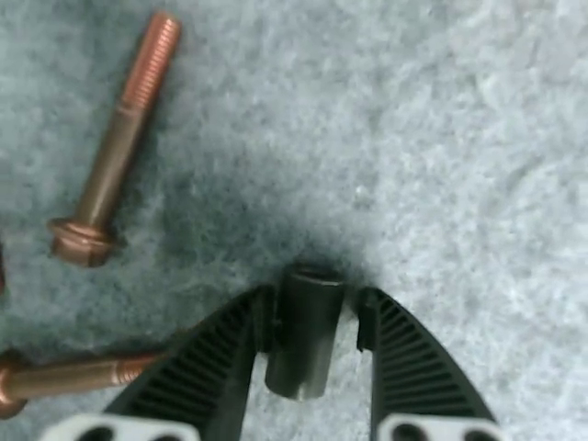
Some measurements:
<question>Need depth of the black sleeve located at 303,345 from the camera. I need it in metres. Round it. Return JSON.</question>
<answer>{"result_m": 0.11}</answer>
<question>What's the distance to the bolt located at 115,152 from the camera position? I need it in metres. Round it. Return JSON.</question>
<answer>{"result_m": 0.11}</answer>
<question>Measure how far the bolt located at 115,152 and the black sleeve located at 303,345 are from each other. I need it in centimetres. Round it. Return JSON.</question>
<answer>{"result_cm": 7}</answer>
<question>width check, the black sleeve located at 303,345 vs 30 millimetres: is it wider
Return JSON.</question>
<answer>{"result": false}</answer>
